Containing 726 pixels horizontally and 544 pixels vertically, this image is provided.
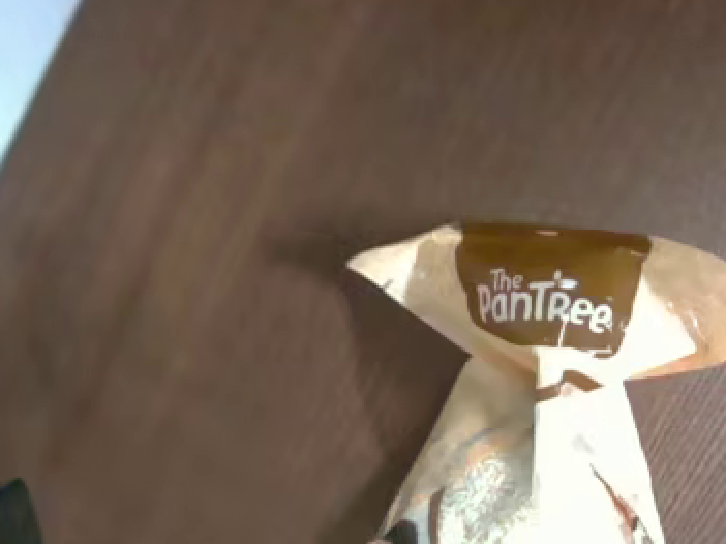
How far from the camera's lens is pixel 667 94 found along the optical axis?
29.7 centimetres

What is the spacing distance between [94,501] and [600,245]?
11.06 inches

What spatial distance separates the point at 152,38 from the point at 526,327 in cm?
24.7

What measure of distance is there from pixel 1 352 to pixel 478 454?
25.6cm

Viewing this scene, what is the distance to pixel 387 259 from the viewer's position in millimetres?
274

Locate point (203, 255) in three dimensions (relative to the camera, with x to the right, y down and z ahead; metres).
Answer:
(-0.079, -0.008, 0.341)

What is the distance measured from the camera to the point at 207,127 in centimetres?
34.3

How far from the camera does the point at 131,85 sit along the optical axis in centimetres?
35.3

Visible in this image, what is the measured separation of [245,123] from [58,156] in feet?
0.343

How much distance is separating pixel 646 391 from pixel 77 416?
0.281m

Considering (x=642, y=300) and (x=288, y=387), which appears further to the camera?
(x=288, y=387)

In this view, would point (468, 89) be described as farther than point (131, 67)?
No

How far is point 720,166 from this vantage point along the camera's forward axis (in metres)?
0.291

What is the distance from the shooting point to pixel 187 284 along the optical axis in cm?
34.2

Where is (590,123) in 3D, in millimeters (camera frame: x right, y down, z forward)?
(105, -68, 303)

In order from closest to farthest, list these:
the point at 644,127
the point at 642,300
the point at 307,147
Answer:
the point at 642,300
the point at 644,127
the point at 307,147

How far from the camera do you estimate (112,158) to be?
1.160 ft

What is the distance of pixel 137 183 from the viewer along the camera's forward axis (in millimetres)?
350

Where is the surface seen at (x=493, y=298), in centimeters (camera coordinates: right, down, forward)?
(4.7, 1.0, 23.9)

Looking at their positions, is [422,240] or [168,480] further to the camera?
[168,480]

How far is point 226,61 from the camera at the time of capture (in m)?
0.342

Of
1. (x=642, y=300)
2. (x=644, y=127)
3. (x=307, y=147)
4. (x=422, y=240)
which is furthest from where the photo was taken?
(x=307, y=147)

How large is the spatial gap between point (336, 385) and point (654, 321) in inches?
6.07
